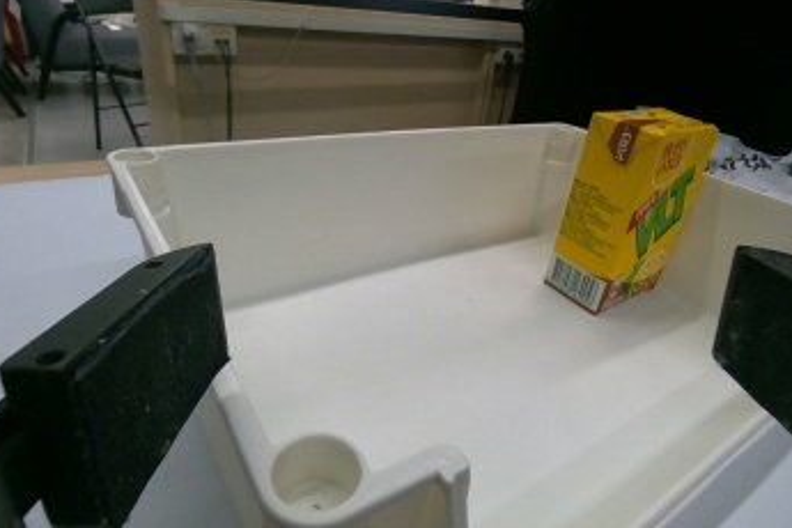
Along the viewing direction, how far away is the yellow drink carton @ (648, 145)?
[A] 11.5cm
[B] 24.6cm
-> B
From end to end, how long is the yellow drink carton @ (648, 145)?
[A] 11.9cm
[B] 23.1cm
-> A
